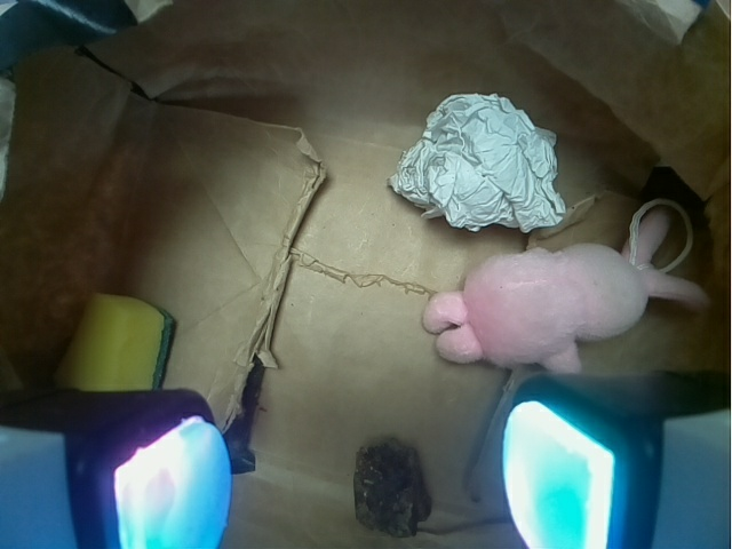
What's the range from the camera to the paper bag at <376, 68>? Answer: Looking through the camera, the paper bag at <376, 68> is about 0.155 m away.
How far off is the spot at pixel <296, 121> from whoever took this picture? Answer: Along the camera's viewing axis, the spot at pixel <296, 121> is 0.174 m out.
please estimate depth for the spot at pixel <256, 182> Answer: The distance between the lens and the spot at pixel <256, 182> is 0.176 m.
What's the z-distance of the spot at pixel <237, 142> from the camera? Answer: The camera is separated from the spot at pixel <237, 142> by 0.177 m.
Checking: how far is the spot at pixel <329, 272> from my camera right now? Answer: Measured from the camera, the spot at pixel <329, 272> is 0.173 m away.
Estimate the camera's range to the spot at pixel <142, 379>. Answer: From the viewpoint of this photo, the spot at pixel <142, 379> is 0.163 m away.
